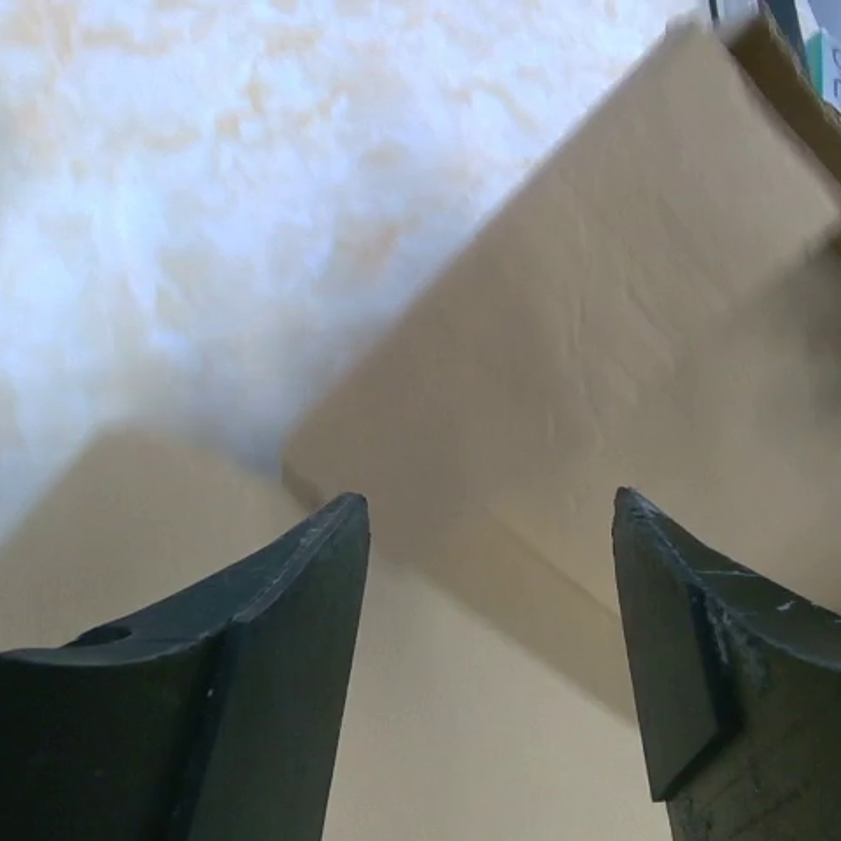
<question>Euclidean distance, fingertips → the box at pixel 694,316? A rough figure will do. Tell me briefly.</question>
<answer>I'd put it at 3 inches.</answer>
